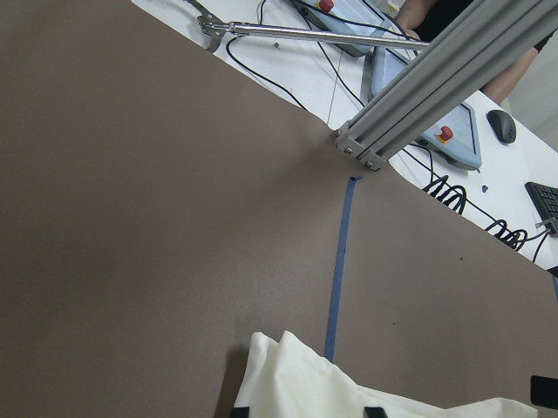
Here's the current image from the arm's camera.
| closest between the spot at pixel x=17, y=401 and the spot at pixel x=131, y=303 | The spot at pixel x=17, y=401. |
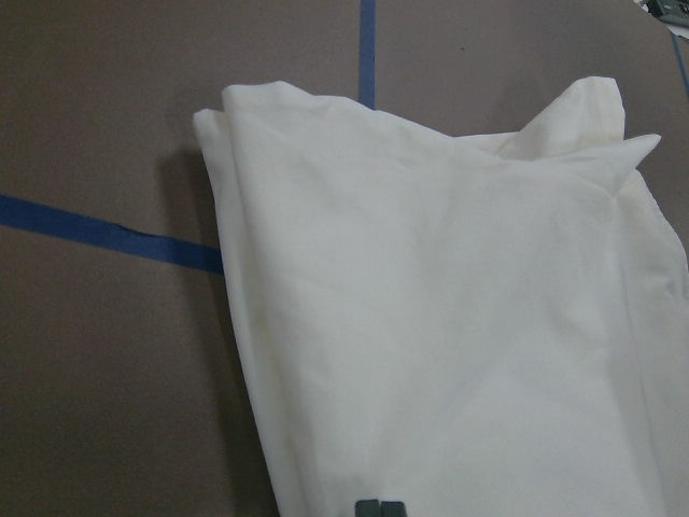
| closest between the spot at pixel x=193, y=153 and the spot at pixel x=488, y=308 | The spot at pixel x=193, y=153. |
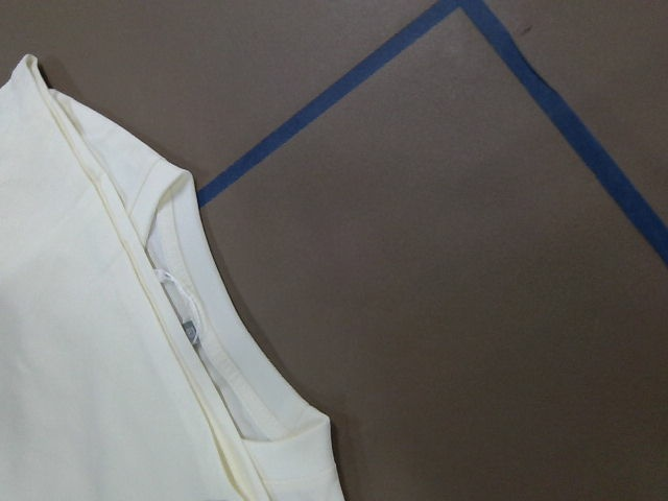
| closest between the spot at pixel x=45, y=287 and the spot at pixel x=494, y=100 | The spot at pixel x=494, y=100. |
